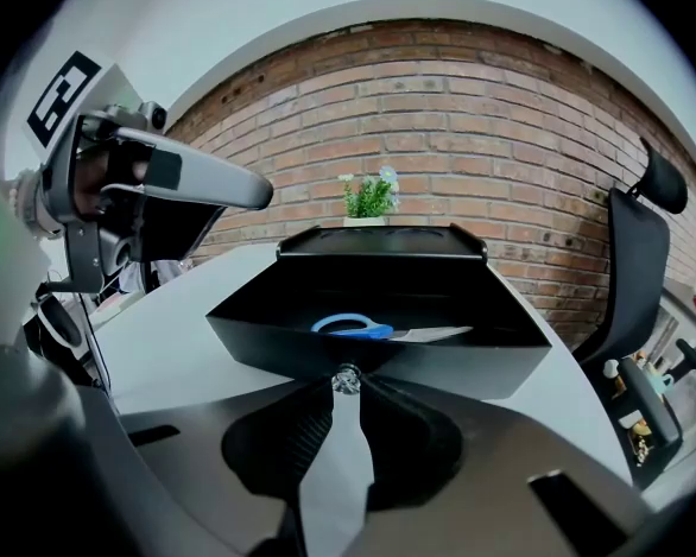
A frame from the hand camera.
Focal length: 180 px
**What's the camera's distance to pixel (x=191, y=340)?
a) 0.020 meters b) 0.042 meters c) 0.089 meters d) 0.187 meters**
d) 0.187 meters

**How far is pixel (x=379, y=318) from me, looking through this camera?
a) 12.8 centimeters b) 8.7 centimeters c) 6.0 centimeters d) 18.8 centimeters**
d) 18.8 centimeters

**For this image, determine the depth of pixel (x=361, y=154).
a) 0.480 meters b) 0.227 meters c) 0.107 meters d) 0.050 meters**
a) 0.480 meters

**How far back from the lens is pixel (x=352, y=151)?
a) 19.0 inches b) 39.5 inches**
a) 19.0 inches

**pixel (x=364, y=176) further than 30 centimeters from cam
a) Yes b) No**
a) Yes

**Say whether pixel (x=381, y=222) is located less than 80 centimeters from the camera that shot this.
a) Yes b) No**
a) Yes

